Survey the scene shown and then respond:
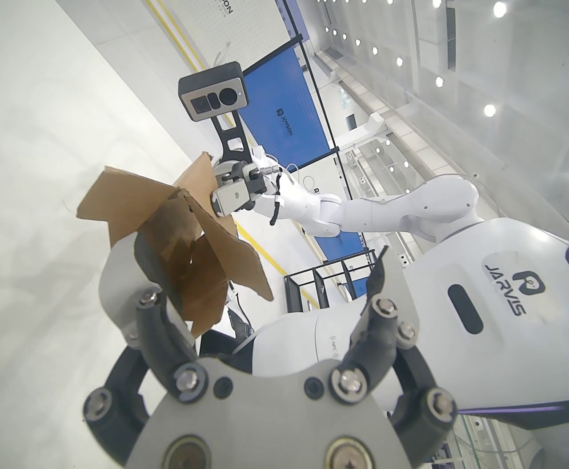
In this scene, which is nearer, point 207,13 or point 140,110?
point 140,110

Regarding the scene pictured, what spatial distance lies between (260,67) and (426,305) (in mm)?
2952

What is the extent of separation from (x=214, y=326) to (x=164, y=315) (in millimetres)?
813

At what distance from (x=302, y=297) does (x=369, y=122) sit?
462.5 cm

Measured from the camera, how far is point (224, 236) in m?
0.131

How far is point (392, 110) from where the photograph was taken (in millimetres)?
4916

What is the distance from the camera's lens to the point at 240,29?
2120mm

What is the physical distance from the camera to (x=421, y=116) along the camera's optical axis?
441.6cm

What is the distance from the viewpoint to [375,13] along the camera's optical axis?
394.3 centimetres

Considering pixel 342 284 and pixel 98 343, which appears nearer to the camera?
pixel 98 343

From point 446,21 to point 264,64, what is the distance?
3.402 metres

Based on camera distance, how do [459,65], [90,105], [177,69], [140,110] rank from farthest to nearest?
1. [459,65]
2. [177,69]
3. [140,110]
4. [90,105]

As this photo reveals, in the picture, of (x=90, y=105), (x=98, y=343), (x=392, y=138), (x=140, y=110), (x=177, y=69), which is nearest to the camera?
(x=98, y=343)

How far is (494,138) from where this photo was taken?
334.3cm

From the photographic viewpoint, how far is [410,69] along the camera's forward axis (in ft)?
13.342

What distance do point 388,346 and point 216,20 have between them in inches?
122.41

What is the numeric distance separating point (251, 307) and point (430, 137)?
537.7 cm

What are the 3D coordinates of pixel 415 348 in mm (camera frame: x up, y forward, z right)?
(-40, 74, 52)

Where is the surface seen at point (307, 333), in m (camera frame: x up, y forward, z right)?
(-0.209, 0.463, 0.077)

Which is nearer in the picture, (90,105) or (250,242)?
(90,105)

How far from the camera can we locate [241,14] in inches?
79.67

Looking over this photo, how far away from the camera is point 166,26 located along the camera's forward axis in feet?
6.546

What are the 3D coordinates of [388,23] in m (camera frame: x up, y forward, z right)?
(4.272, 3.855, 2.308)
